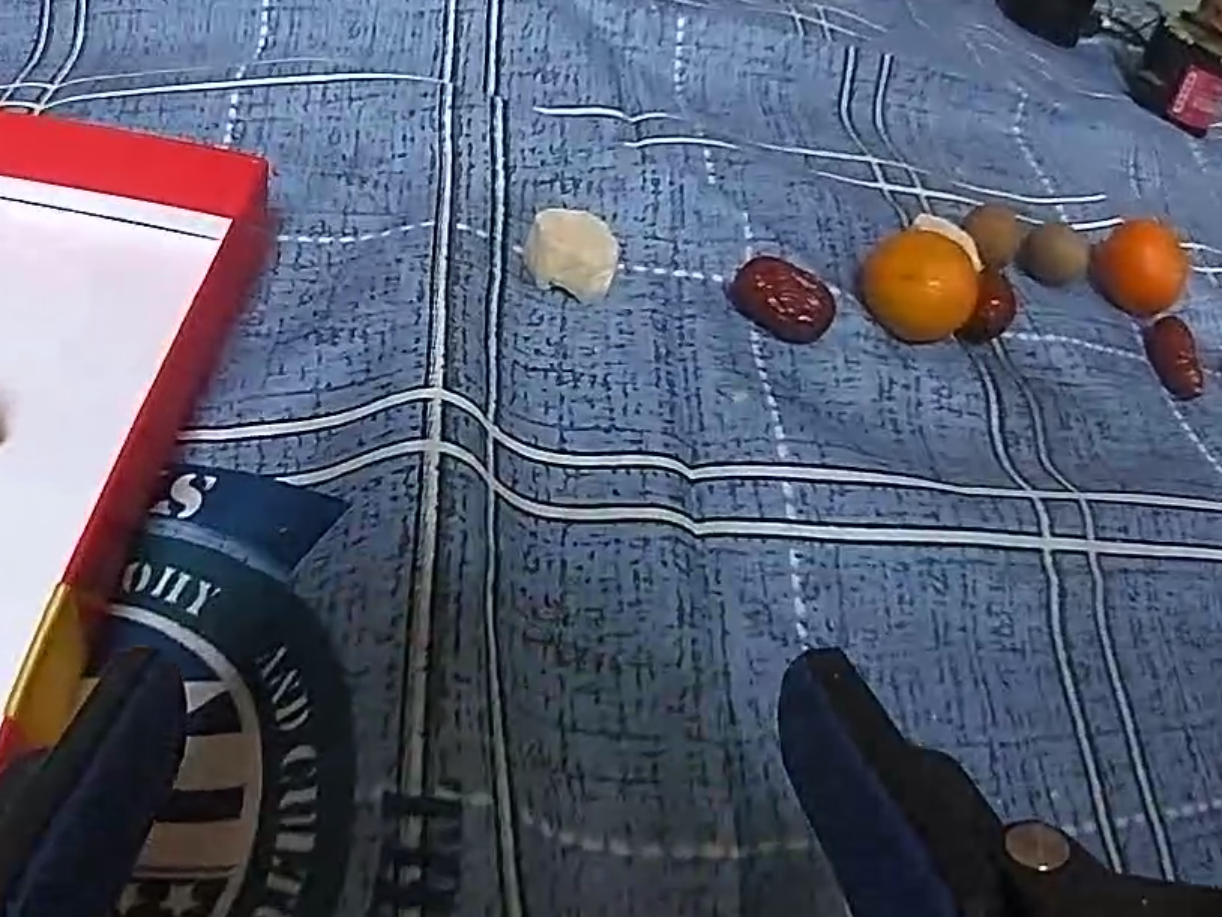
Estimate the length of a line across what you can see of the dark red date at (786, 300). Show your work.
True size ≈ 2.7 cm
Edges: (738, 271), (829, 326)
Size in pixels = √((829 - 738)² + (326 - 271)²) = 106 px
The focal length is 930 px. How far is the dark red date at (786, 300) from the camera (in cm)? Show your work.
Distance from the camera = focal length × true size / size in pixels = 930 × 2.7 / 106 = 23.7 cm
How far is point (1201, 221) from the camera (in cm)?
31.9
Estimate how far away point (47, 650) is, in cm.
12.9
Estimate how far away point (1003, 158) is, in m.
0.316
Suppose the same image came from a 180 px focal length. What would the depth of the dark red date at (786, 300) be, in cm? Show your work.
Distance from the camera = focal length × true size / size in pixels = 180 × 2.7 / 106 = 4.6 cm
